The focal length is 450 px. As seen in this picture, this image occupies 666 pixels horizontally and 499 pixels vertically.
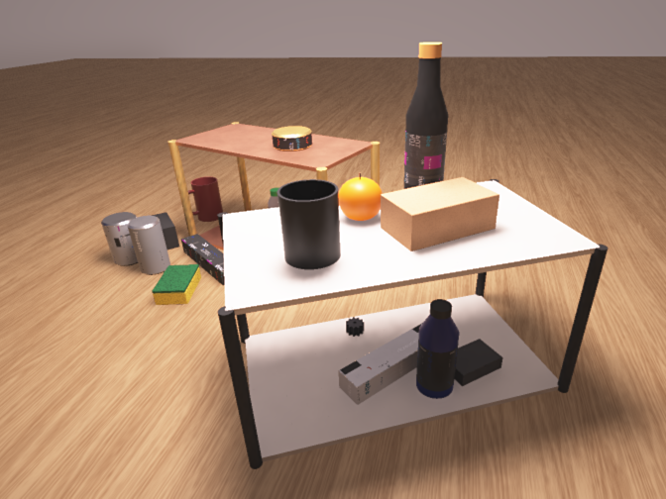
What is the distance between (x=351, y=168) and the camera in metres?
1.642

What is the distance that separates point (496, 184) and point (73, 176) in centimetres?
154.8

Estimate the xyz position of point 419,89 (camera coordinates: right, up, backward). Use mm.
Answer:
(120, 220, -612)

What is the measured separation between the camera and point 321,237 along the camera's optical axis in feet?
1.723

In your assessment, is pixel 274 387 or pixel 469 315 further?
pixel 469 315

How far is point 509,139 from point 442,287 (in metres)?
1.240

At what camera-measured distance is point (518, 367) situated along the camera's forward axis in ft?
2.326

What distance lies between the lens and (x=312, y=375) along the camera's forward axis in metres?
0.720

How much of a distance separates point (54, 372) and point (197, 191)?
603mm

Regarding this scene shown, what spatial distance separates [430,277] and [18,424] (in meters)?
0.637

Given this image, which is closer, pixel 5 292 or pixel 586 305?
pixel 586 305

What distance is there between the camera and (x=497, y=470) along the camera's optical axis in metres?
0.565

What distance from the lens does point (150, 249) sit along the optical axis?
100.7 cm

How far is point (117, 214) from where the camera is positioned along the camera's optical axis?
107.7cm

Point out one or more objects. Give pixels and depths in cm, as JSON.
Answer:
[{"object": "bottle", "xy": [426, 123], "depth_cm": 61.5}, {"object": "box", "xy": [476, 361], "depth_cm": 69.3}]

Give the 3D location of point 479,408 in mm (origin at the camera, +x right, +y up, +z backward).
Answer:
(215, -234, -651)

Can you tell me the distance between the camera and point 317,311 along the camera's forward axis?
885mm

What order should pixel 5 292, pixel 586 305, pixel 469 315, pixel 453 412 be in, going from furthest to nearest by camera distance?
pixel 5 292
pixel 469 315
pixel 453 412
pixel 586 305
